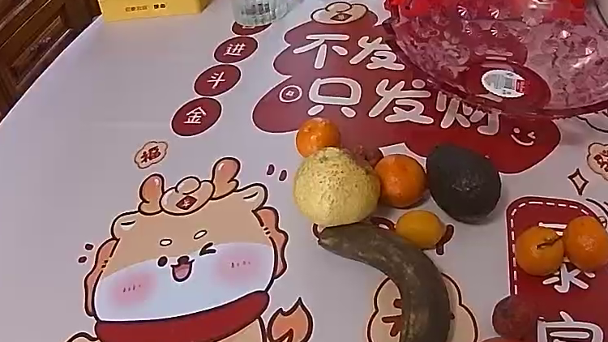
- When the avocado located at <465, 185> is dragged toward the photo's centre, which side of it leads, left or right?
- Left
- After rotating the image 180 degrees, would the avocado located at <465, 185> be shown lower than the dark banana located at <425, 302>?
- Yes
